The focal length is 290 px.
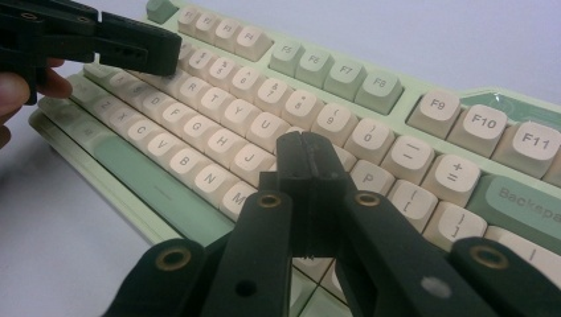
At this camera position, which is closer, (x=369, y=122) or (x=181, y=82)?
(x=369, y=122)

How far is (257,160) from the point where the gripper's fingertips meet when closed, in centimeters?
3.2

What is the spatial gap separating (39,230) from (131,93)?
99 millimetres

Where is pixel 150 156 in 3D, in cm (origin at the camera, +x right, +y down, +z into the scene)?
(-7.0, -0.1, 15.4)

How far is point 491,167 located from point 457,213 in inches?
1.09

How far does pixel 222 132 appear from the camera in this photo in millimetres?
149

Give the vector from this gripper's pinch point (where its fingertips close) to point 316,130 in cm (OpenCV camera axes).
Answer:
(0.9, -2.0, 2.7)

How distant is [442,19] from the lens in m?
0.212

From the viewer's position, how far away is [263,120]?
0.147 meters

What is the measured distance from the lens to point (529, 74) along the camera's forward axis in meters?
0.175

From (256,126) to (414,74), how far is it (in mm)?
117

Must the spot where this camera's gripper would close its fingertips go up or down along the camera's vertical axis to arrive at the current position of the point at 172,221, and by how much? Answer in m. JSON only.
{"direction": "down", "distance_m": 0.022}

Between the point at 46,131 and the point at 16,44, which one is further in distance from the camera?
the point at 46,131

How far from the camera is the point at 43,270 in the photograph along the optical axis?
158 millimetres

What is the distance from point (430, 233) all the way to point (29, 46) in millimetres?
181

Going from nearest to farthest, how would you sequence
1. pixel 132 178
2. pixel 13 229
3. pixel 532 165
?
pixel 532 165
pixel 132 178
pixel 13 229

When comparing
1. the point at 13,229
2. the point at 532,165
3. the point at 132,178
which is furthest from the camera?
the point at 13,229

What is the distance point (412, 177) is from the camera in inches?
4.73

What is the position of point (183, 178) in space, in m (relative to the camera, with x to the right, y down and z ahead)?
(-0.048, 0.010, 0.141)

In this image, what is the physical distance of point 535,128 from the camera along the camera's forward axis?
0.113 metres

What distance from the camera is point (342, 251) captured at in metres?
0.076

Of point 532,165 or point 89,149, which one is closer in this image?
point 532,165

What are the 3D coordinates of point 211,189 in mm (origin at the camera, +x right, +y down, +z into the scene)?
(-32, 14, 133)

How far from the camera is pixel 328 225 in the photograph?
3.04 inches

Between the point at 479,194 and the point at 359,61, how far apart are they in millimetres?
84

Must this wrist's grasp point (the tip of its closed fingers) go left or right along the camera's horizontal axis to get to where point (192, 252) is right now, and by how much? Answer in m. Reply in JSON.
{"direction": "left", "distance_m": 0.026}

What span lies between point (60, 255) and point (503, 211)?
8.52 inches
